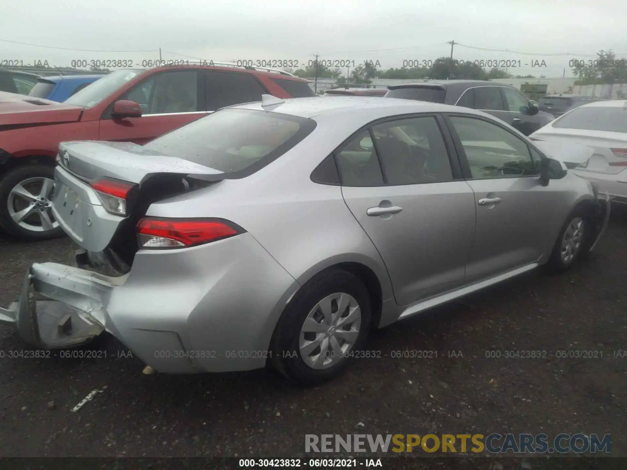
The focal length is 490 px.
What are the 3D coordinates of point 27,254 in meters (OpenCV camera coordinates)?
(-2.55, 0.17, 4.37)

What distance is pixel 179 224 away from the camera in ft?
7.13

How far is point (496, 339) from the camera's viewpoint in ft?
11.0

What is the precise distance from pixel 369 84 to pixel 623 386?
19447mm

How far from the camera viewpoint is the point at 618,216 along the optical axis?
6.56 metres

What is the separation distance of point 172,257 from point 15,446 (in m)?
1.15

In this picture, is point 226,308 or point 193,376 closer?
point 226,308

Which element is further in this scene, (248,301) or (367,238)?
(367,238)

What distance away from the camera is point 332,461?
2.28 meters

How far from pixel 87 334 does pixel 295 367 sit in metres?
1.27

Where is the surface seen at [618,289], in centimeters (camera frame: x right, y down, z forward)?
(263, 47, 421)

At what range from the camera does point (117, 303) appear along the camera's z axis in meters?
2.28

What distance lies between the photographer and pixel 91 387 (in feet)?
8.76

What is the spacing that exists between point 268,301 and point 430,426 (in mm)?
1066

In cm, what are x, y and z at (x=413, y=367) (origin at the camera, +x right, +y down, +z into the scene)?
(62, 82, 301)

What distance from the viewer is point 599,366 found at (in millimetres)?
3086

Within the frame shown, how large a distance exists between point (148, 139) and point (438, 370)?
151 inches

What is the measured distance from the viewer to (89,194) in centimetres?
247

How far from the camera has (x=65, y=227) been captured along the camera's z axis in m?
2.81

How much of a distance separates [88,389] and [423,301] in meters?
2.04
